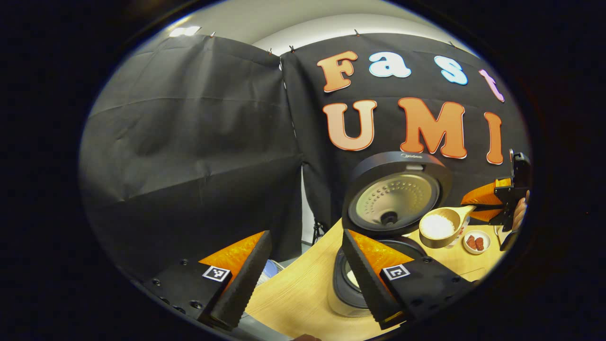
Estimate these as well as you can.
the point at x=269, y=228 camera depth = 93.3 centimeters
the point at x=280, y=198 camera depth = 97.9 centimeters
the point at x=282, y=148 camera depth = 95.7 centimeters
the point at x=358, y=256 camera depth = 9.2 centimeters
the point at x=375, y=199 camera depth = 28.6 centimeters
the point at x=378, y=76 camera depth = 61.4 centimeters
